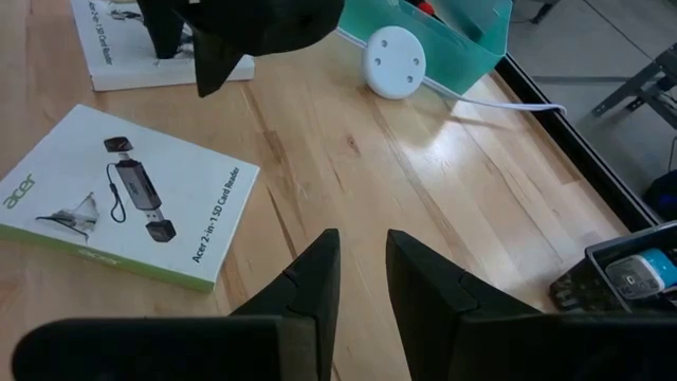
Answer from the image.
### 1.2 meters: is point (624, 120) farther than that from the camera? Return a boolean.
True

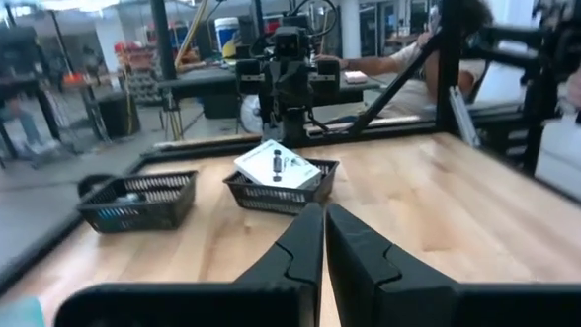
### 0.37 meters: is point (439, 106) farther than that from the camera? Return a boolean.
True

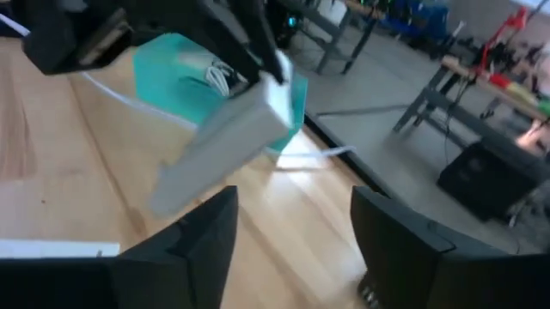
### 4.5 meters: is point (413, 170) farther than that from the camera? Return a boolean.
False

